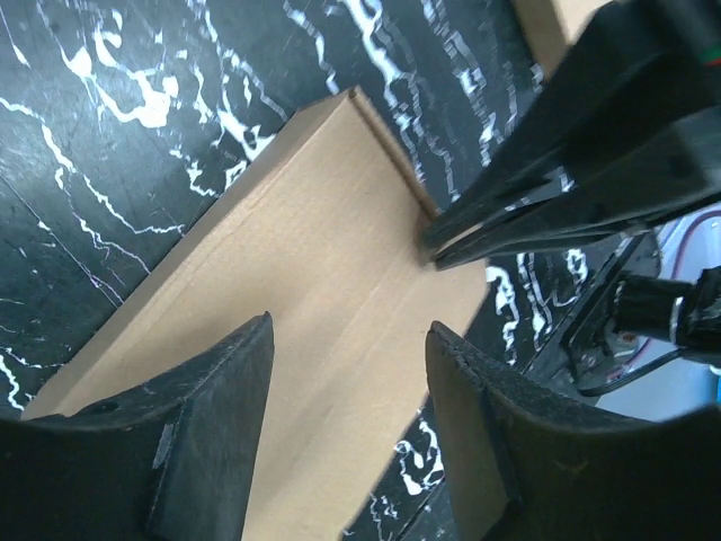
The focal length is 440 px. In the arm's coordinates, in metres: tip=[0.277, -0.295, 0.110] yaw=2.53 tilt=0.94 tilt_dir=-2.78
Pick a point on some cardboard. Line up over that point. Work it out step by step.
Cardboard: pixel (309, 239)
Going straight down, the gripper lands at: (287, 308)
Offset right in the picture ~ 0.011 m
Offset up in the picture ~ 0.028 m
Picture right, in the arm's axes = (cos(yaw), sin(yaw)) = (cos(2.53), sin(2.53)) = (-0.819, 0.574)
Picture up, in the arm's axes = (-sin(yaw), cos(yaw)) = (-0.574, -0.819)
Move = offset right * picture right + offset up * picture up = 0.011 * (-0.819, 0.574) + 0.028 * (-0.574, -0.819) = (-0.025, -0.017) m
Goal = tip + move = (0.277, -0.295) + (-0.025, -0.017) = (0.252, -0.312) m
Length of the move = sqrt((-0.025)**2 + (-0.017)**2) = 0.030 m
Lined up before the move (within 0.02 m)? 0.030 >= 0.02, so no
